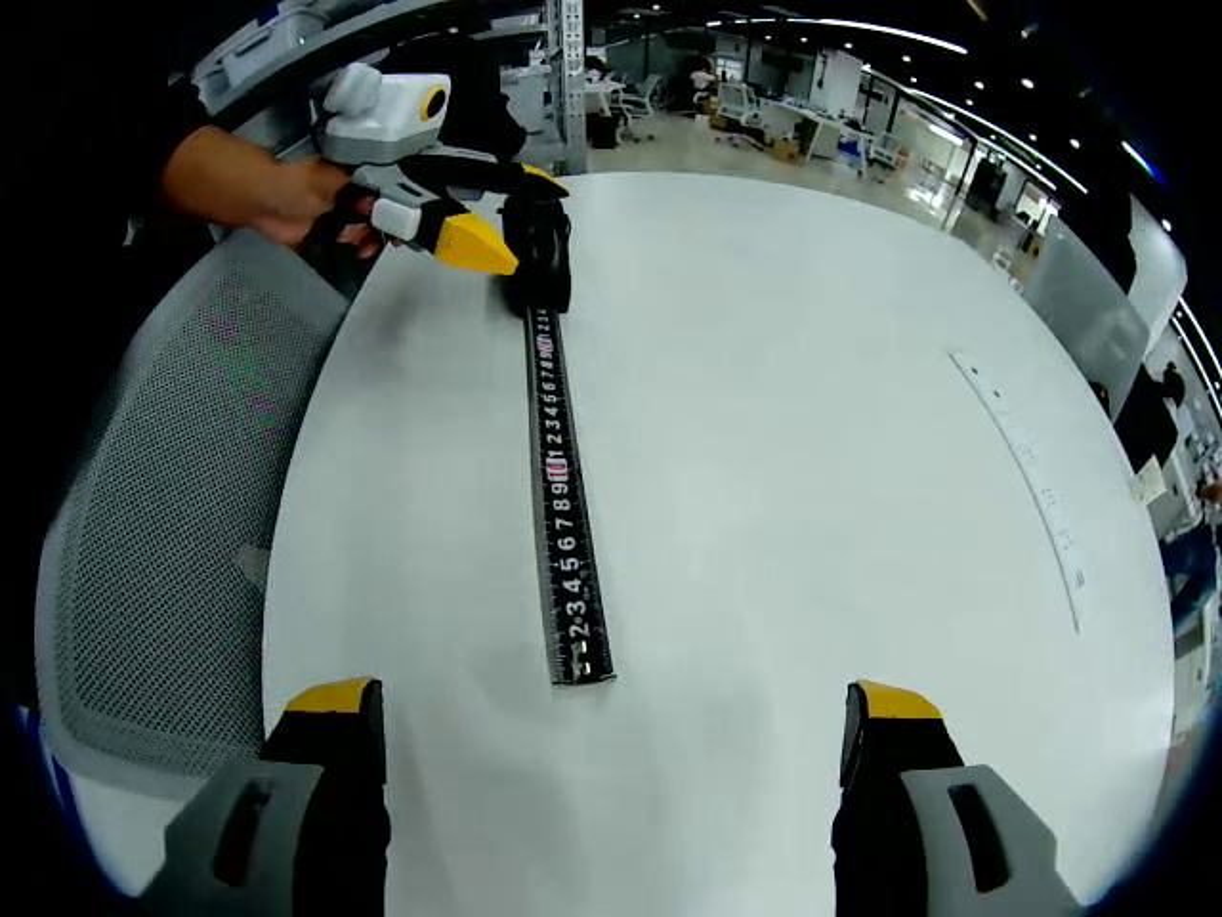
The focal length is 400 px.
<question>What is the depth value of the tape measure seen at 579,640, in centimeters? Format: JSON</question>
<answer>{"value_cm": 15.8}</answer>
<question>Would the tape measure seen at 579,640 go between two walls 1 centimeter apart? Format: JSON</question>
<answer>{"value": false}</answer>
